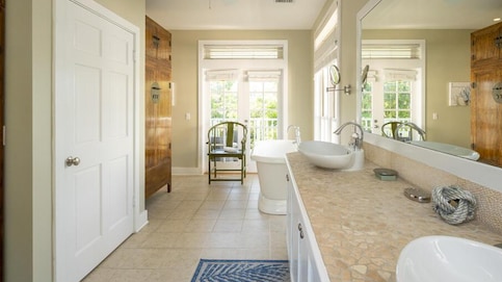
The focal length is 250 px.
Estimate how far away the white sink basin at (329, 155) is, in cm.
149.6
